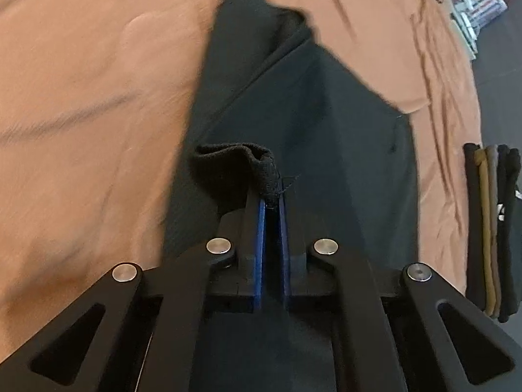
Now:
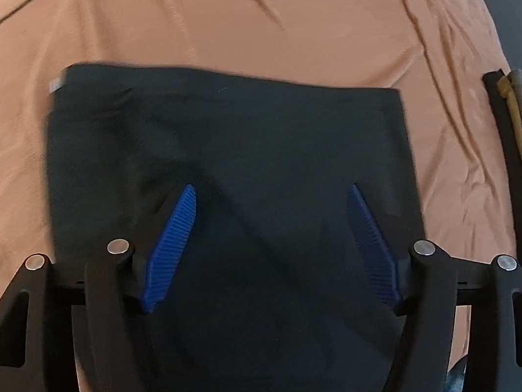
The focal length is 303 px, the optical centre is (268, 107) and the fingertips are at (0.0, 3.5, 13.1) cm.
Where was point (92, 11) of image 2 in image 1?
out of view
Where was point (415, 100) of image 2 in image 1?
[420, 132]
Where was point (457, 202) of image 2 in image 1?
[436, 219]
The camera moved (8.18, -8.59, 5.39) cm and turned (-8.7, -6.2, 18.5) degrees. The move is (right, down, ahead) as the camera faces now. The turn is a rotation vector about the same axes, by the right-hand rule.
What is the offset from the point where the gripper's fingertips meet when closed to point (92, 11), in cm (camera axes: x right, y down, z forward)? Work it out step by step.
Same point in image 1: out of view, so can't triangulate
Depth ≈ 17.0 cm
Right of the camera ≈ -11.7 cm
Down from the camera ≈ -6.4 cm
From the fingertips = (right, down, depth) - fingertips = (-11.7, -6.4, 17.0) - (0.0, 3.5, 13.1) = (-11.7, -9.9, 3.9) cm
Between the fingers? no
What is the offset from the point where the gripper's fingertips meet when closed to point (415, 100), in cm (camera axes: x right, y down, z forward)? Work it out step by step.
Same point in image 1: (420, 132)
Lens distortion: large, but it mostly cancels out here
Corrected for the turn = (420, 132) rotated by (8.7, 6.2, -18.5) degrees = (458, 28)
Parallax in y = 28 - 100 = -72 px
Pixels from centre = 28 - 107 = -79 px
Depth = (focal length × move down - pixels from centre × move ahead) / parallax = (303 × (-8.59) - (-79) × 5.39) / (-72) = (-2602.77 - (-425.81)) / (-72) = -2176.96 / (-72) = 30.2 cm
Right of the camera ≈ 16.0 cm
Down from the camera ≈ -0.7 cm
From the fingertips = (right, down, depth) - fingertips = (16.0, -0.7, 30.2) - (0.0, 3.5, 13.1) = (16.0, -4.2, 17.1) cm
Between the fingers? no
